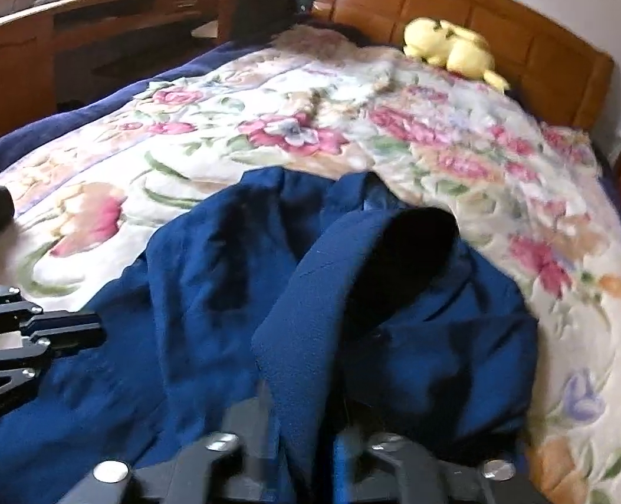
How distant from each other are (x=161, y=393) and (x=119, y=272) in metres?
0.175

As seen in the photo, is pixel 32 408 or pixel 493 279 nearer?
pixel 32 408

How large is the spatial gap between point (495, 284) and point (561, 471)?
245mm

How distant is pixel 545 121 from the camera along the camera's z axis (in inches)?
53.27

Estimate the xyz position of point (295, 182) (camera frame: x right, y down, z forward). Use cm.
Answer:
(-2.1, -9.9, 52.3)

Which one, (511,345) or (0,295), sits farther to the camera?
(511,345)

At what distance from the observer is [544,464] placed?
28.9 centimetres

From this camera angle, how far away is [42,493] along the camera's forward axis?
18.7cm

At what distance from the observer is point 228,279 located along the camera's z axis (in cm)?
37.5

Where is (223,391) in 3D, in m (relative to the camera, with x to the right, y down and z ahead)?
(-0.075, 0.121, 0.300)

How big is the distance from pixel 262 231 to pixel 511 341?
0.312 m

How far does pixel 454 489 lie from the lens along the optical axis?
0.058 meters

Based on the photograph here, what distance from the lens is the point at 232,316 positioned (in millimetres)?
352

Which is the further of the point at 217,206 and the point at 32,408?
the point at 217,206

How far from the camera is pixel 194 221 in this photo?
1.359 ft

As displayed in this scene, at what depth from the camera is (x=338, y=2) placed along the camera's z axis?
137.0cm

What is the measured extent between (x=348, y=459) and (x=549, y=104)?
1785mm

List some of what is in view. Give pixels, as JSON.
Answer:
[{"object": "cluttered desk", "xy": [10, 50]}, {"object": "sleeve", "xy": [336, 303]}]
